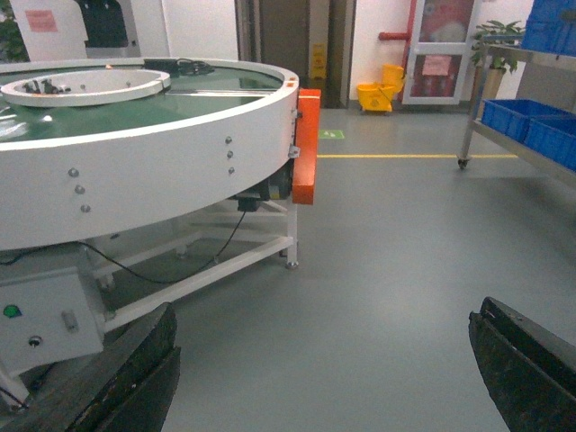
More than 0.9 metres between the camera and point <546, 137>? Return a boolean.
Answer: True
depth of point <294, 256>
Answer: 1.77 metres.
I want to know how far point <54, 371> is from the camera.
Answer: 1.28 metres.
